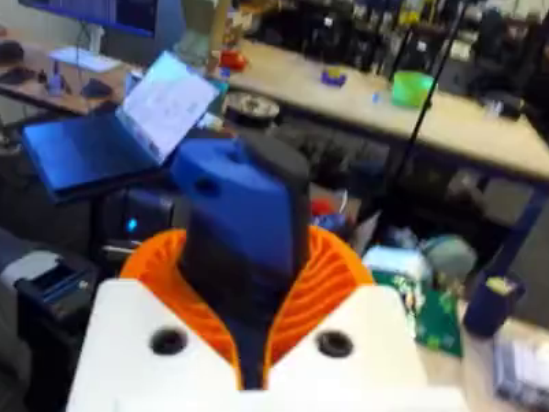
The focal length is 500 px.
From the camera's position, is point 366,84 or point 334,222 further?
point 366,84

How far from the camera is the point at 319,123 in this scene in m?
2.15

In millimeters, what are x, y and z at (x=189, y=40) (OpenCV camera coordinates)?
(-409, -797, 2376)

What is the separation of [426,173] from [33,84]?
1.81 meters

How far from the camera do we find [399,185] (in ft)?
7.72

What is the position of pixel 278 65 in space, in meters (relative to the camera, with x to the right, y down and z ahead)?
(0.018, -0.729, 2.588)

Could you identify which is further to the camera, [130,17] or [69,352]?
[130,17]

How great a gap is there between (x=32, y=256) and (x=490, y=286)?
2.217ft

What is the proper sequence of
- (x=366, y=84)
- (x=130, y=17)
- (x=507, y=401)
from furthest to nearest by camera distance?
(x=366, y=84) → (x=130, y=17) → (x=507, y=401)

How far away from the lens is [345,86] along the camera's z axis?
8.199ft

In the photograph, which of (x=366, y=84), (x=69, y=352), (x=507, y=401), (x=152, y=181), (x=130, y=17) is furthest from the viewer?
(x=366, y=84)

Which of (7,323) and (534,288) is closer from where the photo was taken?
(7,323)

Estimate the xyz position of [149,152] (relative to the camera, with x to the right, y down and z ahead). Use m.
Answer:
(-0.289, -0.124, 1.143)

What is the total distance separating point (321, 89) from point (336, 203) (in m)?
1.22

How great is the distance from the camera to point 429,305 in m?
0.88

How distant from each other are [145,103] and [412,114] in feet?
4.89

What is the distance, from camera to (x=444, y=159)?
6.878 feet

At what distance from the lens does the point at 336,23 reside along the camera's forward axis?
9.063 feet

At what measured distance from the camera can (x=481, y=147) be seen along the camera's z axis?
6.997 ft

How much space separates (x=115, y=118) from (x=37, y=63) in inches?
29.96

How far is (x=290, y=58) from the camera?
2.80 meters

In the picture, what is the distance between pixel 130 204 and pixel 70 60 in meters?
0.75

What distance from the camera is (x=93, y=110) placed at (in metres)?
1.54
